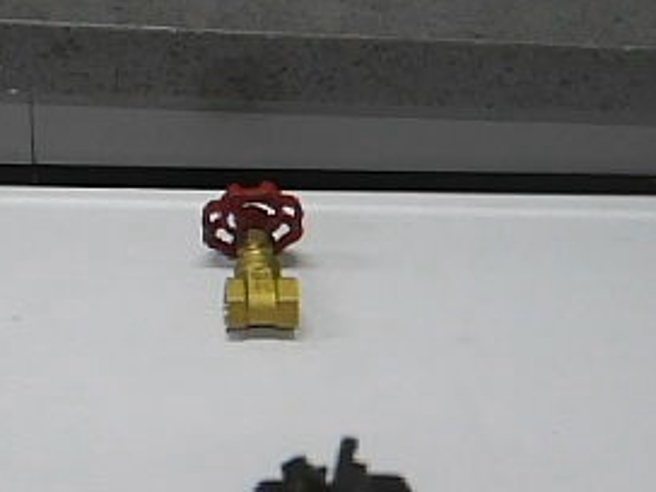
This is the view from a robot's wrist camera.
Give me the depth of pixel x=247, y=302. (in millimeters)

555 mm

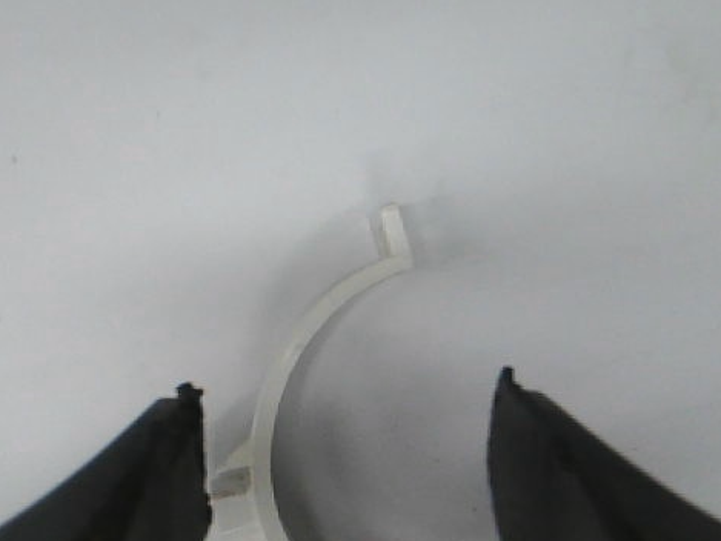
Give me the depth of pixel x=275, y=9. (in millimeters)

235 mm

